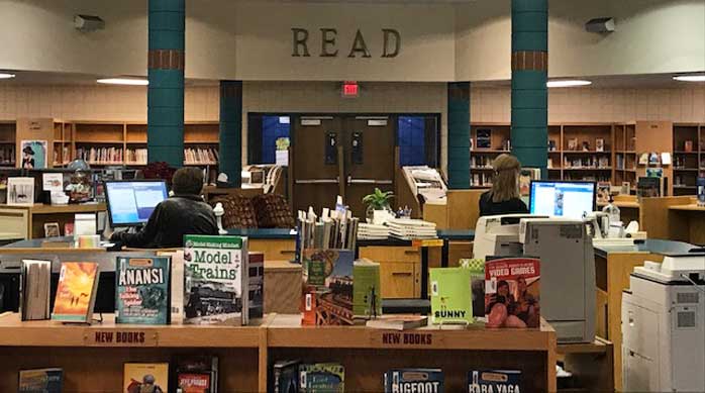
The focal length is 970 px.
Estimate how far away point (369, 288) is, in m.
3.938
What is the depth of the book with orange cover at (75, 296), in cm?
382.8
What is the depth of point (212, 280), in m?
3.773
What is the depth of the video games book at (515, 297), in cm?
380.9
